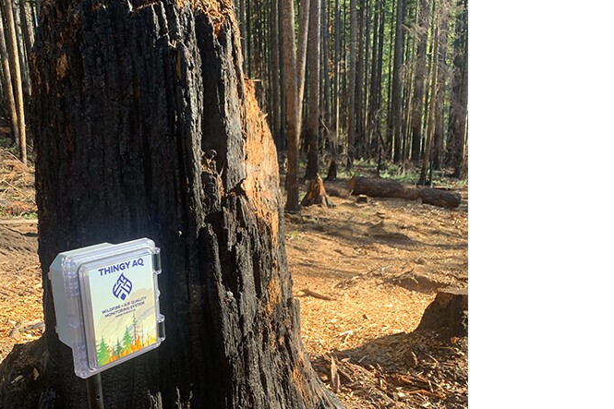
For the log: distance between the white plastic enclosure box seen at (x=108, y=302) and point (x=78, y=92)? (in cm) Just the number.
55.8
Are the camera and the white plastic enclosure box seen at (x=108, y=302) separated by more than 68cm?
yes
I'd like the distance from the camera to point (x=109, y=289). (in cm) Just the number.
128.2
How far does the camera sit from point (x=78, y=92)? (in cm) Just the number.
157.3
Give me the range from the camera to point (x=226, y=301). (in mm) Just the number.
1643
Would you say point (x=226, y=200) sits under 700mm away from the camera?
no
